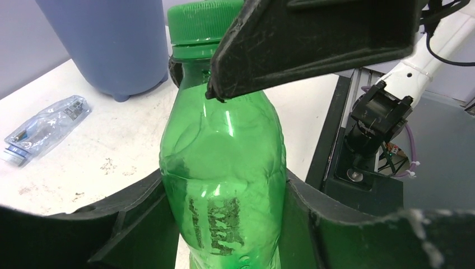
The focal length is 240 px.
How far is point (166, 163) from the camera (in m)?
0.106
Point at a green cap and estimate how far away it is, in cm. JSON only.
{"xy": [200, 19], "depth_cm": 8.4}
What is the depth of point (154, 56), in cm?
53.8
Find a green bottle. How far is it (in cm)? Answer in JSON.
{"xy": [223, 148], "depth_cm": 9.8}
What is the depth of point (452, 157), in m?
0.516
